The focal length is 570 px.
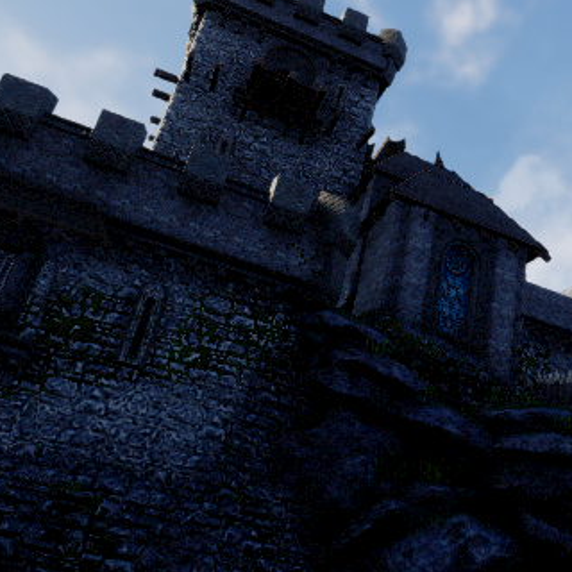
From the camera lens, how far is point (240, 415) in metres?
17.7

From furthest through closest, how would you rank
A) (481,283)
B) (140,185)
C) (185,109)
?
(185,109) → (481,283) → (140,185)

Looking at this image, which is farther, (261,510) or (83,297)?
(83,297)

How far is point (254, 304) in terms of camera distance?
1909 centimetres

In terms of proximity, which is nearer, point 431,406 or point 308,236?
point 431,406

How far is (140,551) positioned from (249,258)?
9.12m

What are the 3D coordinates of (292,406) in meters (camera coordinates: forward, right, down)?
(18.25, 0.26, 3.84)

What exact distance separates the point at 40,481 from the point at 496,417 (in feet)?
42.1

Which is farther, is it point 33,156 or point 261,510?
point 33,156

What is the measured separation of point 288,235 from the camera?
65.0 ft

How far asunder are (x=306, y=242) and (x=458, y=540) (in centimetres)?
1050

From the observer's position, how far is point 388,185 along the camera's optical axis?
25.7 metres

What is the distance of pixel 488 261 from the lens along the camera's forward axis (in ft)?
72.6

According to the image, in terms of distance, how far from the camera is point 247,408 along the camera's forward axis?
17783mm

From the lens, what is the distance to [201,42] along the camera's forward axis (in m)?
28.9

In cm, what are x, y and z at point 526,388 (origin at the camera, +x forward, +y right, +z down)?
(2052, 895, 381)

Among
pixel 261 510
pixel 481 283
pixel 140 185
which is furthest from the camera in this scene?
pixel 481 283

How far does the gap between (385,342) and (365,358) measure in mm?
1427

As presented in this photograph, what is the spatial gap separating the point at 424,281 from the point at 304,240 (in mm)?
4746

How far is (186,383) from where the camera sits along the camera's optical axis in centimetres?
1769

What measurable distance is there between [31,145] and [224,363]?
9043 mm

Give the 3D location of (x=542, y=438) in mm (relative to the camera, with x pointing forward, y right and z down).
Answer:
(15146, 7063, 4191)

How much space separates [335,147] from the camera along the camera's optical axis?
29.0 metres
